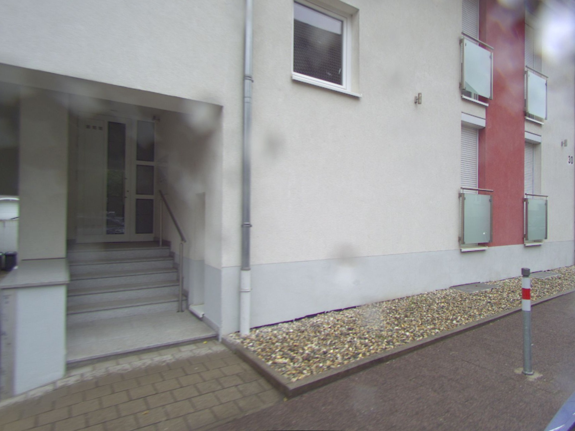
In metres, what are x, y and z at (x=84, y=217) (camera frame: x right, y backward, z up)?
(-3.72, -6.73, -0.02)

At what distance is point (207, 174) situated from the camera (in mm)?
4654

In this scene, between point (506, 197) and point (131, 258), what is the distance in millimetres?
7526

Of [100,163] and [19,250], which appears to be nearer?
[19,250]

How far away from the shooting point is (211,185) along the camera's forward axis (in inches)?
179

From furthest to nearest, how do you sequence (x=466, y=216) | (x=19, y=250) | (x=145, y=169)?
(x=145, y=169), (x=466, y=216), (x=19, y=250)

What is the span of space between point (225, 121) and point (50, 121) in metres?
2.58

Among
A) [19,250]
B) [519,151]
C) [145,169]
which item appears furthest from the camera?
[519,151]

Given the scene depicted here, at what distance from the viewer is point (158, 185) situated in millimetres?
7366

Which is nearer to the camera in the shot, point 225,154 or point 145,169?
point 225,154

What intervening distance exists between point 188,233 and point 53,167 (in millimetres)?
1953

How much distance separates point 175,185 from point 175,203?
0.93 feet

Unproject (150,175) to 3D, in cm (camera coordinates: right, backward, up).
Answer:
(-277, -736, 78)

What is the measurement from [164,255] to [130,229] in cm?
151

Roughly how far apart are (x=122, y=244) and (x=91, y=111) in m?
2.46

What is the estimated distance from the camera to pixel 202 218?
4926 millimetres

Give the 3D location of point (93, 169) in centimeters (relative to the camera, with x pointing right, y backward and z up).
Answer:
(-360, -681, 83)

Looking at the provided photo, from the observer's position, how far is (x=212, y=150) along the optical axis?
449 centimetres

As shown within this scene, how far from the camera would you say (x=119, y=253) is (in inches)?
229

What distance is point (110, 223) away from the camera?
6.97 m

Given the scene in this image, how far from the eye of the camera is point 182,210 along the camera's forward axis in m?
5.66

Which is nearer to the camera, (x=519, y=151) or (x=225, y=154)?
(x=225, y=154)

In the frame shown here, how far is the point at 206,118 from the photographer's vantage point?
474 centimetres
